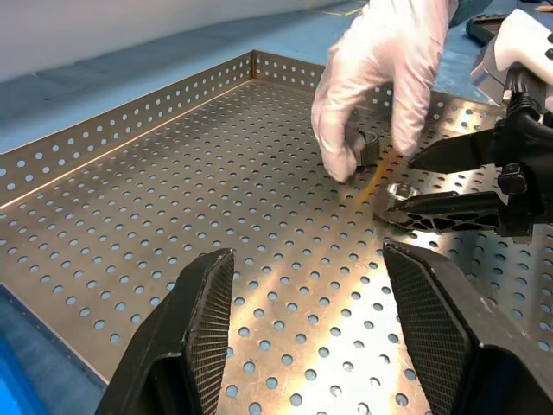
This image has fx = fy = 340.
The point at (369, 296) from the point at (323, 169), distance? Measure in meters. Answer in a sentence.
In the real scene, the point at (369, 296) and the point at (323, 169) are separated by 0.140 m, point to point.
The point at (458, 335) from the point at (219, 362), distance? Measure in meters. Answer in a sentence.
In the real scene, the point at (458, 335) and the point at (219, 362) are separated by 0.053 m, point to point.
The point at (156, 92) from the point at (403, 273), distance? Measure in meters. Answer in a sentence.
In the real scene, the point at (156, 92) and the point at (403, 273) are separated by 0.342 m, point to point.
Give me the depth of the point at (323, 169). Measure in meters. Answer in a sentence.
As far as I can tell, the point at (323, 169) is 0.315 m from the camera.
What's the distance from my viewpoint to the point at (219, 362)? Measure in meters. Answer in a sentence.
The depth at the point at (219, 362) is 0.082 m.
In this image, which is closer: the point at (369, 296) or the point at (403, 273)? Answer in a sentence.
Of the point at (369, 296) and the point at (403, 273), the camera is closer to the point at (403, 273).
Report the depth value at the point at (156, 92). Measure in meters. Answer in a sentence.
The estimated depth of the point at (156, 92) from the camera is 0.358 m.
